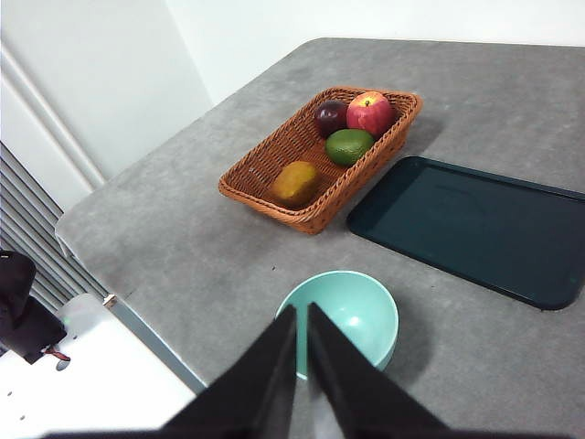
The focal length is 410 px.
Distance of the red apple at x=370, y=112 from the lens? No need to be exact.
It's 60 cm away.
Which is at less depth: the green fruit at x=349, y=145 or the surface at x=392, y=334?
the surface at x=392, y=334
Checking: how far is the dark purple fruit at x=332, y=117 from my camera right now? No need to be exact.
The camera is 64 cm from the dark purple fruit at x=332, y=117.
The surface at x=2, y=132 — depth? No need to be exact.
The depth is 122 cm.
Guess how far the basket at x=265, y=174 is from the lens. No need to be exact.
Estimated at 65 cm.
